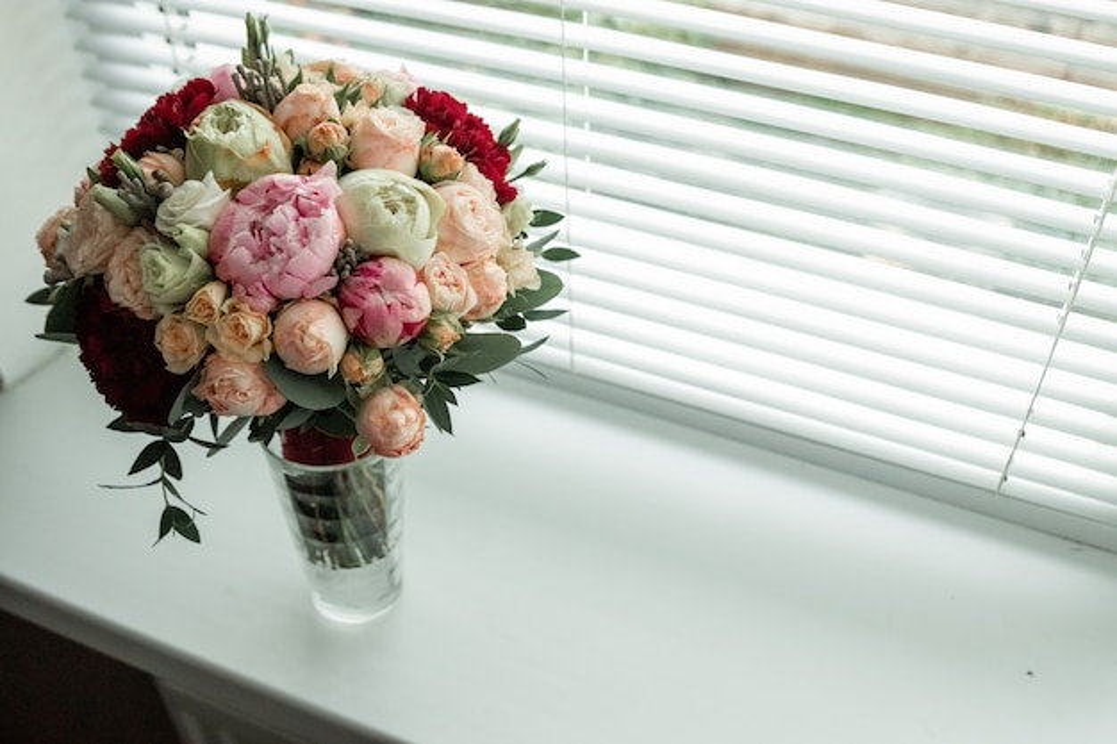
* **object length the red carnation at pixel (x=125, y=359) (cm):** 9.4
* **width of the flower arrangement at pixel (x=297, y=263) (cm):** 31.3
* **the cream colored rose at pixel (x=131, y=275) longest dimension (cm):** 5.1
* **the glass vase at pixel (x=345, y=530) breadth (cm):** 7.8
